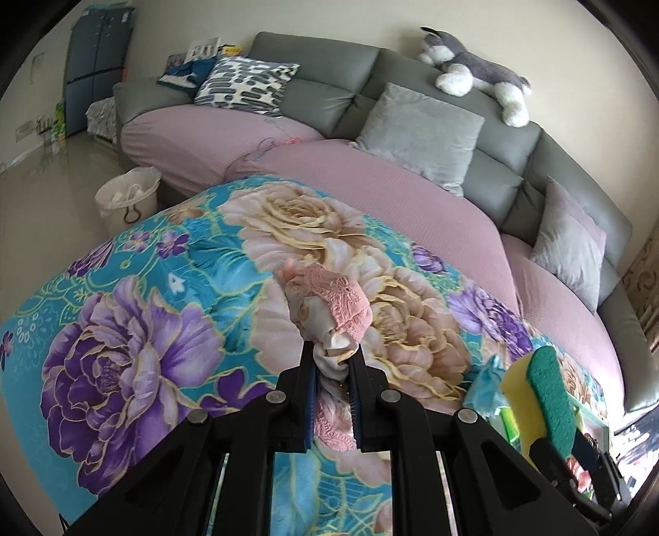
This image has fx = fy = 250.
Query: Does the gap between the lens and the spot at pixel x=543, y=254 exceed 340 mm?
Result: Yes.
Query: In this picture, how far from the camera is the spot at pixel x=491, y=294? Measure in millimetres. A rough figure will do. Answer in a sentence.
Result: In camera coordinates, the spot at pixel x=491, y=294 has a depth of 405 mm.
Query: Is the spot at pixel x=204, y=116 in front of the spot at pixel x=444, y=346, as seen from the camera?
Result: No.
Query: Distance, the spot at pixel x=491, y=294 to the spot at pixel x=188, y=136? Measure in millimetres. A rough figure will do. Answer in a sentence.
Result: Between the spot at pixel x=491, y=294 and the spot at pixel x=188, y=136, the distance is 912 mm.
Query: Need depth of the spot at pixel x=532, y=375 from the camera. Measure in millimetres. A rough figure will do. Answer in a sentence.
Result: The depth of the spot at pixel x=532, y=375 is 118 mm.
